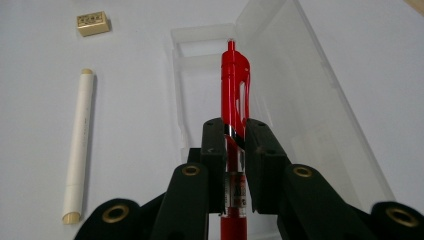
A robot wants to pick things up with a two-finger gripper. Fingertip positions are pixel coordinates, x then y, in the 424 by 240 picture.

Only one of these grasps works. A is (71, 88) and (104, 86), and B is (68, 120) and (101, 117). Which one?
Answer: B

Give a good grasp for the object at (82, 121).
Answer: [[64, 140], [101, 135]]

